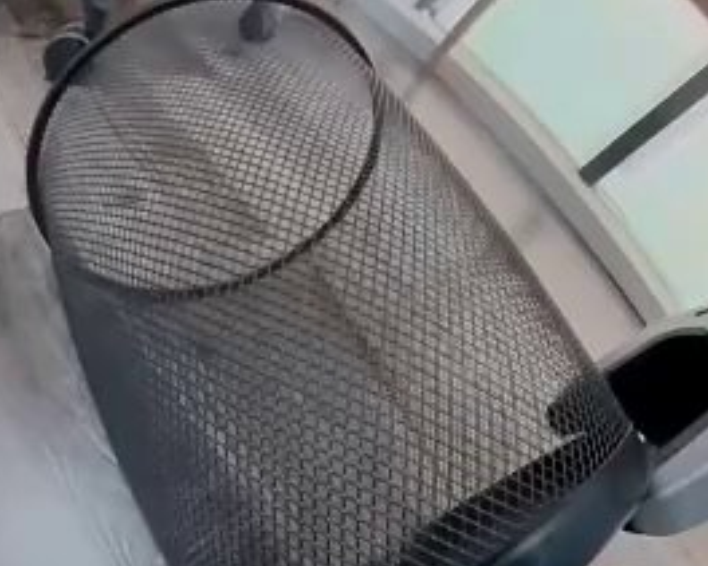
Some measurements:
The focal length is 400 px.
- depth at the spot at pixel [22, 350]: 9.6 inches
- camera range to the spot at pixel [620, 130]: 49.9 inches
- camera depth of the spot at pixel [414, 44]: 51.8 inches
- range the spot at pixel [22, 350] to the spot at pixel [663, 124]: 64.8 inches
